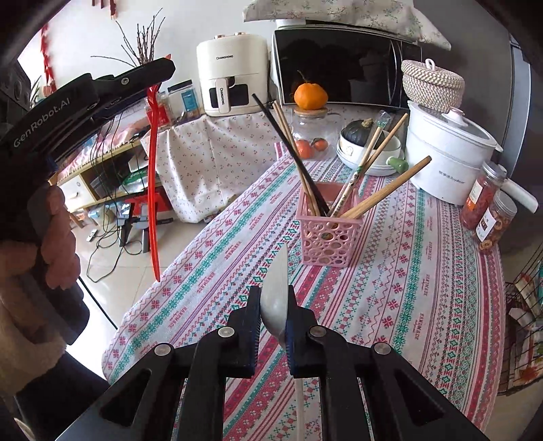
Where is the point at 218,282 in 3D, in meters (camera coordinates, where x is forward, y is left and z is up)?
(0.305, 0.082, -0.067)

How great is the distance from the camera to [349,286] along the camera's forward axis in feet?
0.900

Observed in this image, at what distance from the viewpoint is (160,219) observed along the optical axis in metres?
0.926

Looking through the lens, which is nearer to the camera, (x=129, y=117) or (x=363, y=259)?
(x=363, y=259)

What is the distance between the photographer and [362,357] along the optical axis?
6.3 cm

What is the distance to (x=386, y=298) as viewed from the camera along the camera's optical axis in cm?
25.1

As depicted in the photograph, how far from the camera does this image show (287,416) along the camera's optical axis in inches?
6.66

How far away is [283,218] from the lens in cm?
37.7

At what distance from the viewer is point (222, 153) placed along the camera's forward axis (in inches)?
26.91

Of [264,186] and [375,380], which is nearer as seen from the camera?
[375,380]

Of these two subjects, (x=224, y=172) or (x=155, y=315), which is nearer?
(x=155, y=315)

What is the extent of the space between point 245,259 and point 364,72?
607 mm

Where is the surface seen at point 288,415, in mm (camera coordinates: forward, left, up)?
(170, -18, -195)

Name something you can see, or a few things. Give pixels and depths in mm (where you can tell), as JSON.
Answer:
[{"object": "pink perforated basket", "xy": [327, 234], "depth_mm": 258}, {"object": "counter", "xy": [424, 271], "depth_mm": 266}, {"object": "white plastic spoon", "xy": [276, 291]}]

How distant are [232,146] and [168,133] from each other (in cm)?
24.7

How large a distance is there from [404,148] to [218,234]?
466mm

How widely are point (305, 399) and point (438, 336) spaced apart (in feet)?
0.641

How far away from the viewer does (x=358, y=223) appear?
21.9 cm
